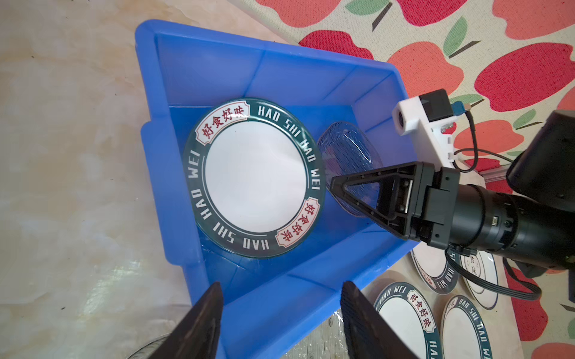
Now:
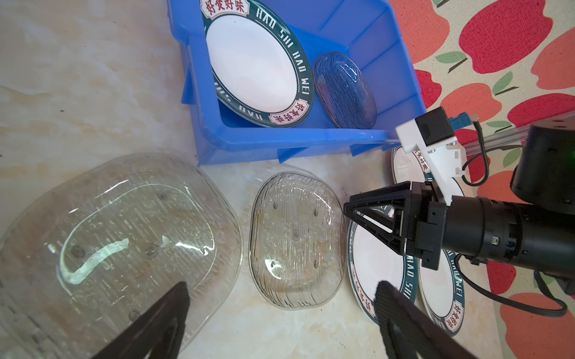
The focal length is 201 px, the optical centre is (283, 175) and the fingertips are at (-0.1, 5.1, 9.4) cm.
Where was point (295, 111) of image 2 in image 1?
[304, 216]
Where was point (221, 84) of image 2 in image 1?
[223, 220]
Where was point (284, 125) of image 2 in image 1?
[292, 245]
